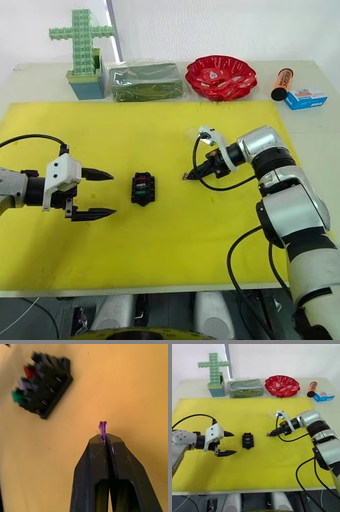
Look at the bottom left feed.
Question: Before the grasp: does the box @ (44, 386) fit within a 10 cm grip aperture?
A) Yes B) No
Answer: A

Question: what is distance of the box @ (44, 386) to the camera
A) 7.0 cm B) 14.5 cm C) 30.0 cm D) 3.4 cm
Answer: B

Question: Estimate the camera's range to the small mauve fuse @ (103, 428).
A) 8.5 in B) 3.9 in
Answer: B

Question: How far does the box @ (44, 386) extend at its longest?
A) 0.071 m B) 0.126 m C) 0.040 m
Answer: A

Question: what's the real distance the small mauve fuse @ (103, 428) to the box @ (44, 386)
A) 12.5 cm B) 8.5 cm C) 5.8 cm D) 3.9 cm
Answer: B

